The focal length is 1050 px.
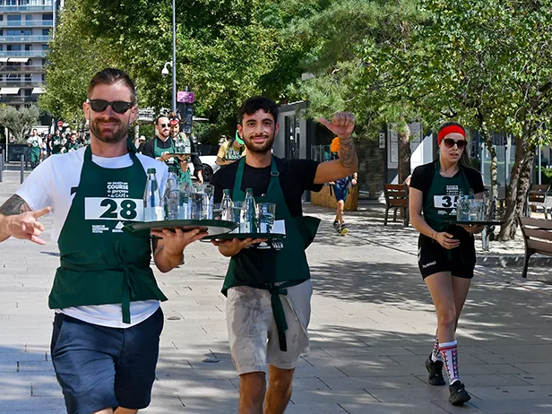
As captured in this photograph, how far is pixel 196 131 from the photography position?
2606 inches

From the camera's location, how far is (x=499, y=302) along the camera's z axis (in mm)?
11059

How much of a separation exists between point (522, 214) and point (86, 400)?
15.9 m

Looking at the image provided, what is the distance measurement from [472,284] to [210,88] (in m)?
33.8

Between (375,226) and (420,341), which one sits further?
(375,226)

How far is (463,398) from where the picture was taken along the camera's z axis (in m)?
6.24

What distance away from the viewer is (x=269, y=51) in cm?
4713

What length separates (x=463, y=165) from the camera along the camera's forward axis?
22.4 feet

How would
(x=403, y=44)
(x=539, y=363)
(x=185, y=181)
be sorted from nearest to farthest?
1. (x=185, y=181)
2. (x=539, y=363)
3. (x=403, y=44)

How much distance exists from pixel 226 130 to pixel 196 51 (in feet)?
38.1

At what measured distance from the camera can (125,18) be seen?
43.9 meters

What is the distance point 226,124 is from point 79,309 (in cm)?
5081

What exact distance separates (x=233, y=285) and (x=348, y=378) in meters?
2.41

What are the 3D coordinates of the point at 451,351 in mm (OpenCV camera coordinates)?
(1074, 888, 6456)

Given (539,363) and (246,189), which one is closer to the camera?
(246,189)

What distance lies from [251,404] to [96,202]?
4.36ft

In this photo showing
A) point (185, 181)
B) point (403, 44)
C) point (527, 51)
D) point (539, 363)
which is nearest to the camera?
point (185, 181)

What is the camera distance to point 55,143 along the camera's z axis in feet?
163

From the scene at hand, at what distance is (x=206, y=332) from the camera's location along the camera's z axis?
8718 mm

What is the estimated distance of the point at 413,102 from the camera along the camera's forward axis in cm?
1811

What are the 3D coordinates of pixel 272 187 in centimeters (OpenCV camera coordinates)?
(-1, -9, 493)

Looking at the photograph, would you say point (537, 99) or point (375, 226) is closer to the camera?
point (537, 99)

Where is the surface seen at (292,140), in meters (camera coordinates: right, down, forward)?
(0.51, -2.05, 32.43)
